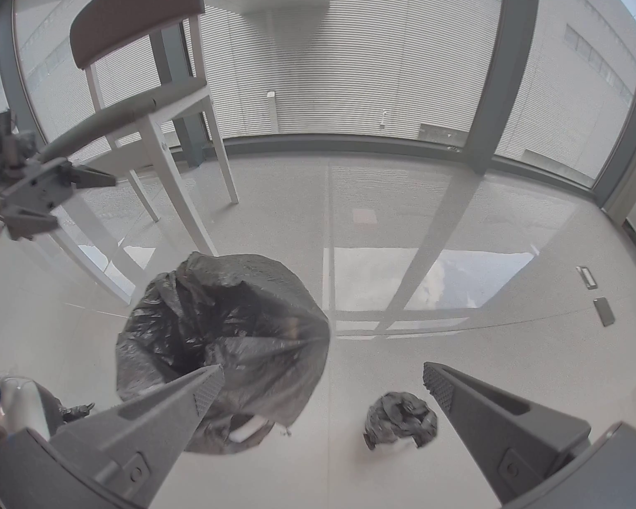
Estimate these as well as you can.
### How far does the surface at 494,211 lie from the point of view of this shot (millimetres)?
724 millimetres.

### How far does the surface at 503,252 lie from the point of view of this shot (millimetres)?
589 millimetres.

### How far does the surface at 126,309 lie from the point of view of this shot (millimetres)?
477 millimetres.

